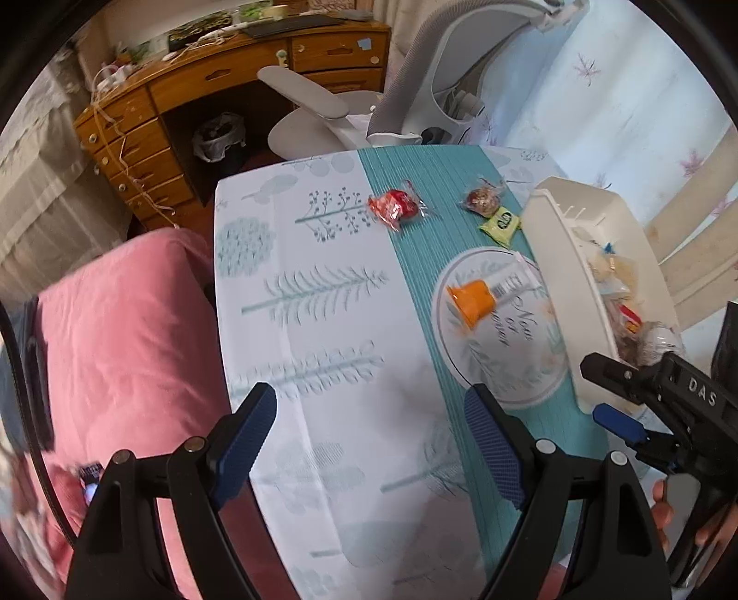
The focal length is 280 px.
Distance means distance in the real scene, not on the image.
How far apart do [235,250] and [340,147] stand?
0.502m

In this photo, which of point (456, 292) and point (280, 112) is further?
point (280, 112)

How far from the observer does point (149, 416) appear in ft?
1.143

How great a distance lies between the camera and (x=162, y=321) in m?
0.411

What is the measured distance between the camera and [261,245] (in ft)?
1.033

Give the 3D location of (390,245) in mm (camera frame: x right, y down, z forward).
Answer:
(27, -79, 328)

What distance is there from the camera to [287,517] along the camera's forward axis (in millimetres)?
217

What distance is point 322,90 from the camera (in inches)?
16.06

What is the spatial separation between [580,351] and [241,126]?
1482 millimetres

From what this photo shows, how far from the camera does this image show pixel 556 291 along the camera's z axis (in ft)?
0.992

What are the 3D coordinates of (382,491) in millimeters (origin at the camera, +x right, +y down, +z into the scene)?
(14, 171, 235)

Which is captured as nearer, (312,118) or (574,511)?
(574,511)

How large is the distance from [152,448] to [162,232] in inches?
16.65

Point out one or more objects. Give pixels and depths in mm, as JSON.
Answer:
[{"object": "grey office chair", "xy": [442, 79], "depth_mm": 425}, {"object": "white bin", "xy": [560, 259], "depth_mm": 285}, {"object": "brown wrapped sweet", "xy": [481, 201], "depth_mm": 335}, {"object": "green packet", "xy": [500, 225], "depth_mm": 338}, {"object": "pink blanket", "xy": [124, 333], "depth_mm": 380}, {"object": "orange-and-white bar", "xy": [484, 296], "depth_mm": 294}]

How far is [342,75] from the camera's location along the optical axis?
753 millimetres

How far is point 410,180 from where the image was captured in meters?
0.371

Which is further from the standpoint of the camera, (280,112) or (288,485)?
(280,112)

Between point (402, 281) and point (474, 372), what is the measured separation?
0.416 ft
